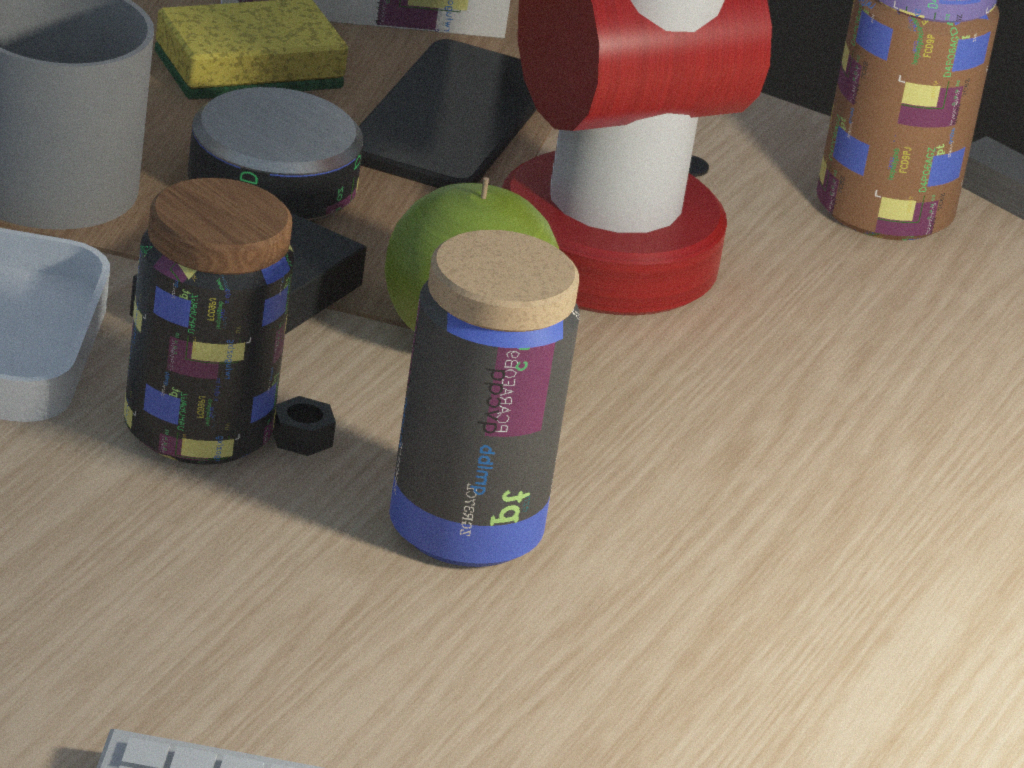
The estimated depth of the phone seen at x=448, y=116 from the camera is 6.9 ft.
The sponge seen at x=250, y=47 has a depth from the camera of 6.8 ft.
From where the picture was taken, the nut seen at x=304, y=426 is about 5.9 ft away.
Seen from the camera, the mug seen at x=72, y=110 lies at a depth of 6.3 ft.
Of the surface at x=245, y=261 and the surface at x=152, y=146, the more distant from the viewpoint is the surface at x=152, y=146.
From the camera's viewpoint, the closer of the surface at x=850, y=165 and the surface at x=894, y=728 is the surface at x=894, y=728.
